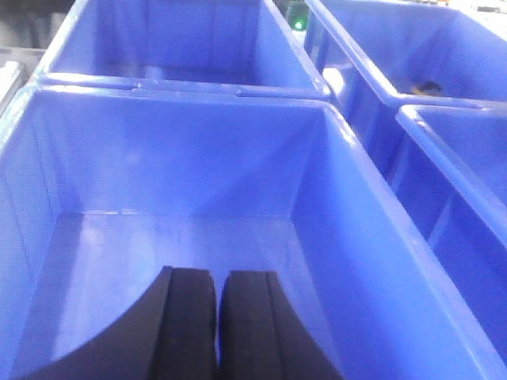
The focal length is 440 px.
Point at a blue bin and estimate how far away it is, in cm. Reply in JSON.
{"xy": [235, 47], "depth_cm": 90.3}
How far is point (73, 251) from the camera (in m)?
0.510
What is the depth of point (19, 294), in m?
0.414
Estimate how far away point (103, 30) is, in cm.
84.9
